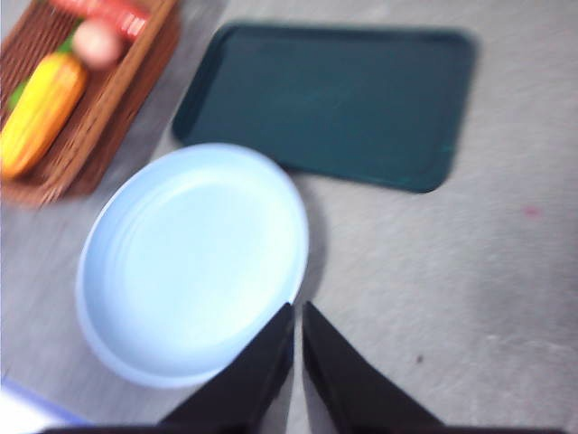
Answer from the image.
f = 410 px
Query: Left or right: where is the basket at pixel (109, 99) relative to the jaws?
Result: left
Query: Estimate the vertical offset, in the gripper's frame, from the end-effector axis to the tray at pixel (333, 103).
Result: 3.3 cm up
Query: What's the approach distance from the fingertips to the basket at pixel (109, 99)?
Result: 27.3 cm
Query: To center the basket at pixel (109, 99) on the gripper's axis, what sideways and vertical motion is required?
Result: 16.6 cm to the left, 3.6 cm up
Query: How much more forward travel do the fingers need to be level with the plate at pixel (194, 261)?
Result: 20.5 cm
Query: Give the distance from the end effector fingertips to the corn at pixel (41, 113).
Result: 41.2 cm
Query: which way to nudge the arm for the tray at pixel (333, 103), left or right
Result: right
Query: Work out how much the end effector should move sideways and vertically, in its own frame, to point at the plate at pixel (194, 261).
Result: 8.7 cm to the left, 9.0 cm down
